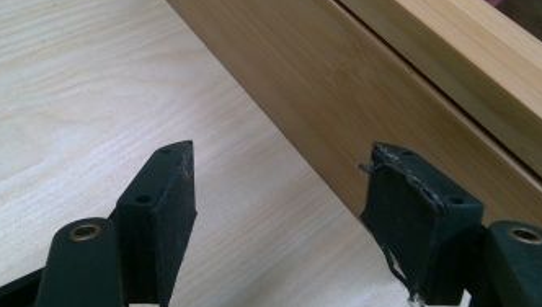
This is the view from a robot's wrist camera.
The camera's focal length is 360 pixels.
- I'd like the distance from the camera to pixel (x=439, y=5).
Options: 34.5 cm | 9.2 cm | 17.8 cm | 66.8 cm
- 9.2 cm
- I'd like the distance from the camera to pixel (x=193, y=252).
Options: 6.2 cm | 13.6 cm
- 13.6 cm
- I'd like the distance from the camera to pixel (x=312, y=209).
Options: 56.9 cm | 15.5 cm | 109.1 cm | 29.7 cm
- 15.5 cm
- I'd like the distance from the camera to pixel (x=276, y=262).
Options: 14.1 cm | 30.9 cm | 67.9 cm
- 14.1 cm
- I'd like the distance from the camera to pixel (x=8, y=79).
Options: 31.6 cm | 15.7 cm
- 15.7 cm
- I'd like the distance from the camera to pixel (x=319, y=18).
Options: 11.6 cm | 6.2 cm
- 11.6 cm
